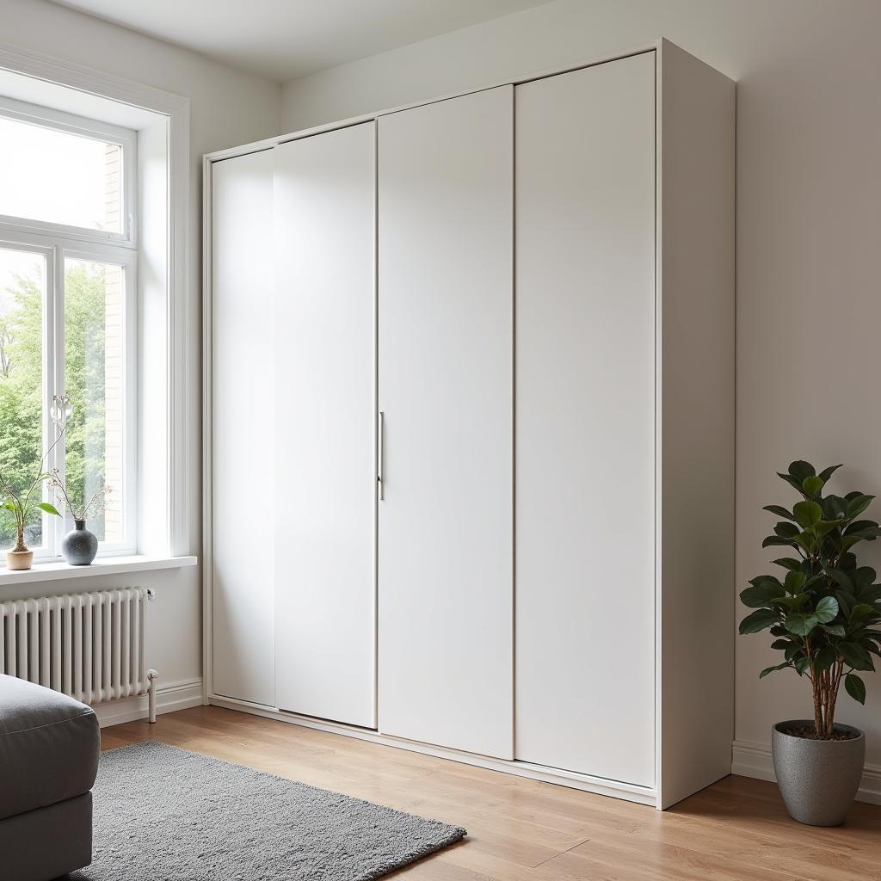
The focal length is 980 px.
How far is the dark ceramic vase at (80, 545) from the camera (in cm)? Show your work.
Edge pixels: (80, 519), (80, 566)
True size ≈ 19.0 cm
Size in the image = 566 - 519 = 47 px
Distance = focal length * true size / size in the image = 980 * 19.0 / 47 = 396.2 cm
